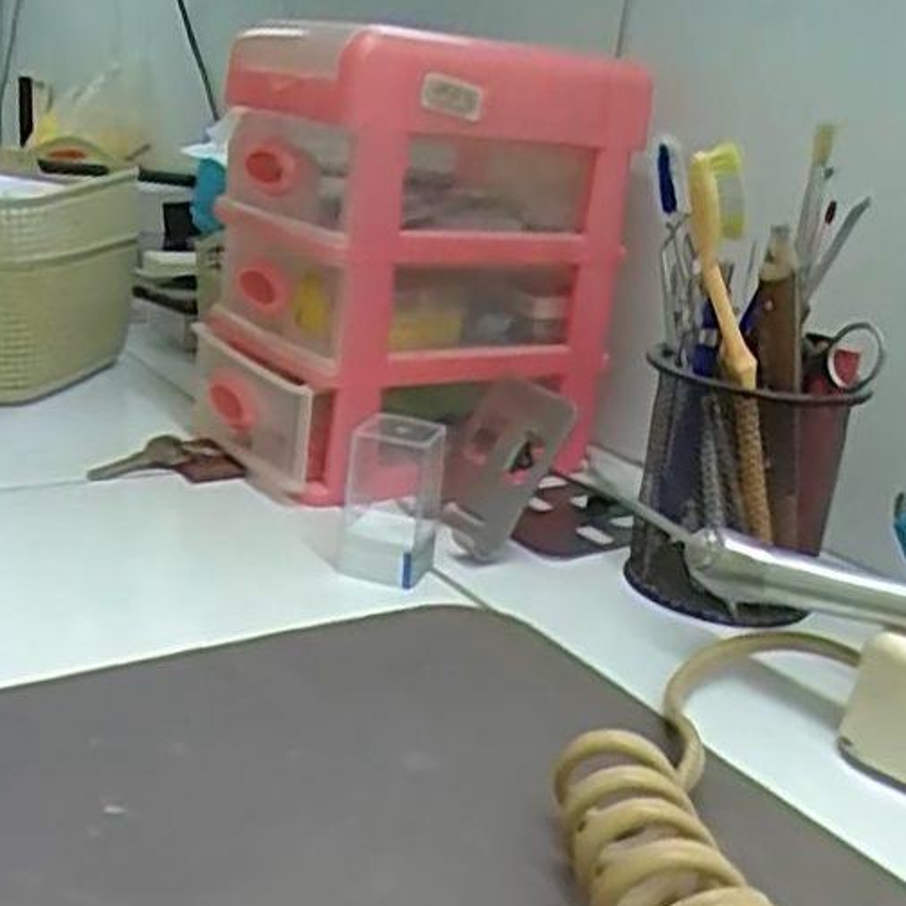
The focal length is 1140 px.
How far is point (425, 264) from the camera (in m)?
0.527
